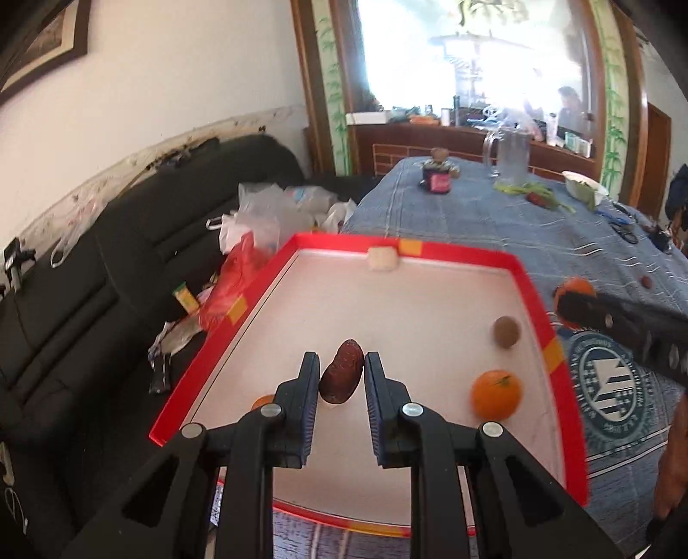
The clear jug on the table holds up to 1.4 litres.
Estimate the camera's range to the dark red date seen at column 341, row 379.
11cm

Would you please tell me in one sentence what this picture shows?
The picture shows a gripper holding a small oval object over a bordered board on a cloth-covered table in a room with a sofa.

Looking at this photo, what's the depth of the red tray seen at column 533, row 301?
20cm

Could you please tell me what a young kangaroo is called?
A joey.

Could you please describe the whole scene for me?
A black two-fingered gripper is holding a dark reddish-brown oval object above a white board with a red border, on which a few small items, including an orange fruit, are resting. The board is on a table covered with a blue cloth, which also holds a clear jug and a bowl. A black sofa with plastic bags on it stands to the left, and a bright window or mirror is in the background.

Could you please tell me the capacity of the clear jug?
The clear jug holds up to 1.4 litres.

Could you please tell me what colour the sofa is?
The sofa is black.

